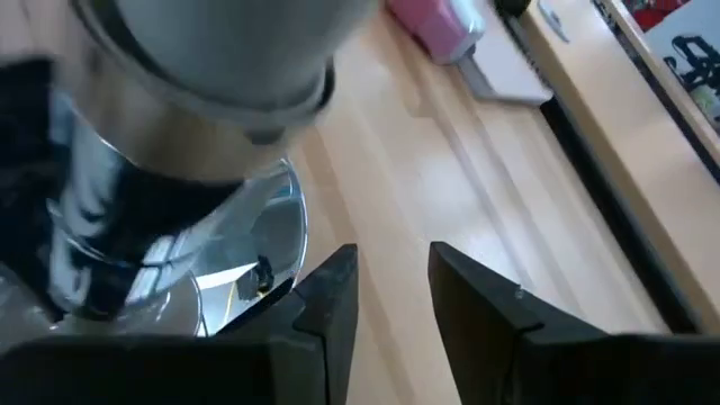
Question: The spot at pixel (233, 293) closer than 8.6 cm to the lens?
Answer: nope

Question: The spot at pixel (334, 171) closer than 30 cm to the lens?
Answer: yep

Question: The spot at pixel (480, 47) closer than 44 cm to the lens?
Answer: yep

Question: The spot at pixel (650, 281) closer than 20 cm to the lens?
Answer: nope

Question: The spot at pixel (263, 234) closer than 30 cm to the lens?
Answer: yep

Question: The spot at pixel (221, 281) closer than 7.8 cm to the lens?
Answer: nope

